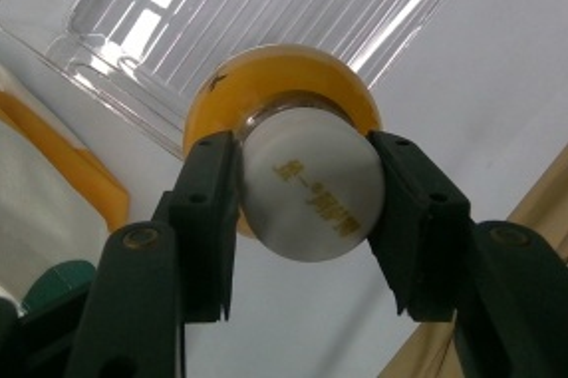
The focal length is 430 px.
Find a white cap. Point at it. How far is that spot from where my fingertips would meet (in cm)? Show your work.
Where the fingertips would meet: pixel (297, 168), depth ≈ 11.4 cm
White cap: pixel (310, 199), depth ≈ 9.0 cm
Ahead = object depth − fingertip depth = 9.0 − 11.4 = -2.4 cm
Right of the fingertips ≈ 0.1 cm
Down from the fingertips ≈ 0.5 cm
Total distance = √(ahead² + right² + down²) = √((-2.4)² + 0.1² + 0.5²) = 2.5 cm
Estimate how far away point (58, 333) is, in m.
0.065
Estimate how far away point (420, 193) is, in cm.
7.8
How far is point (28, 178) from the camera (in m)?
0.194
